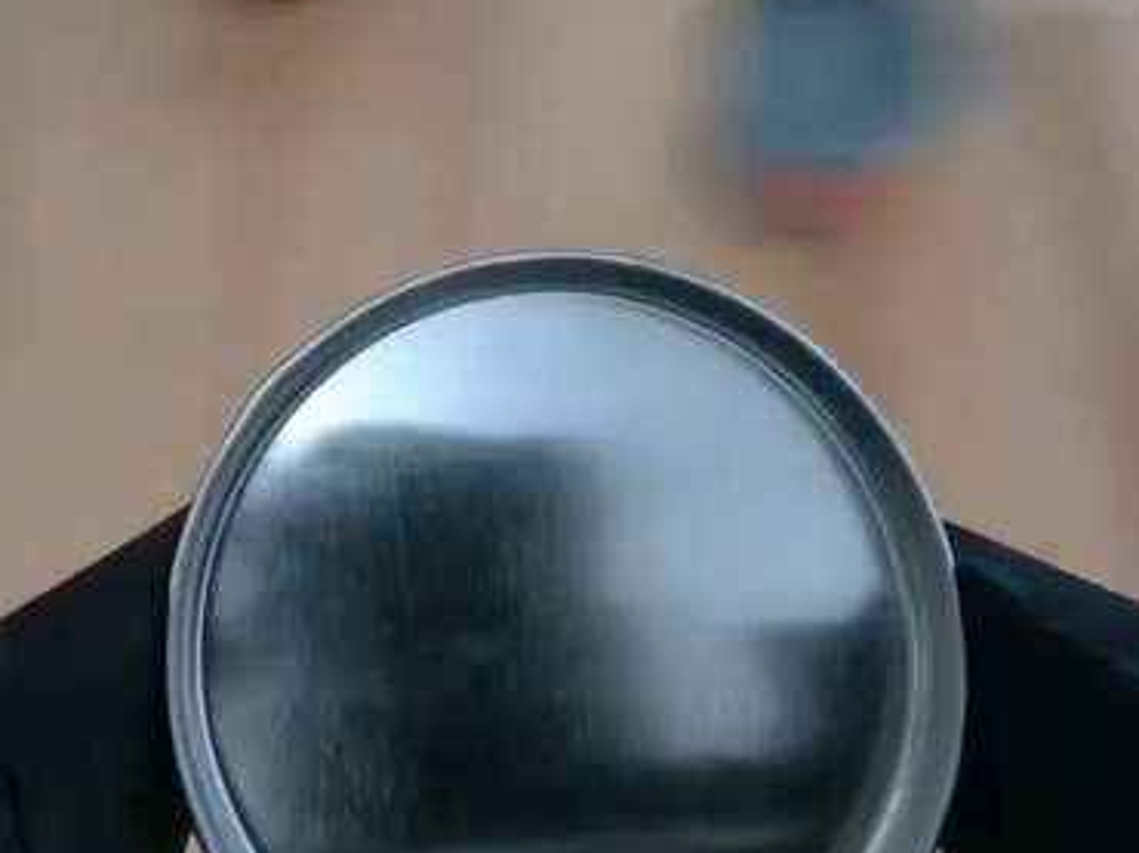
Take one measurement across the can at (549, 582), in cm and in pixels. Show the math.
Physical size ≈ 6.6 cm
Edges: (173, 582), (952, 582)
Apparent size = 952 − 173 = 779 px
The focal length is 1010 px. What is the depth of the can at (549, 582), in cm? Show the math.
Depth = focal length × physical size / apparent size = 1010 × 6.6 / 779 = 8.6 cm
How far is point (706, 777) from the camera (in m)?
0.08
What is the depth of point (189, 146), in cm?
34.2
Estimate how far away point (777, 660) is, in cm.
8.6
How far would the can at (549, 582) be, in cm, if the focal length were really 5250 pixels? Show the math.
Depth = focal length × physical size / apparent size = 5250 × 6.6 / 779 = 44.5 cm
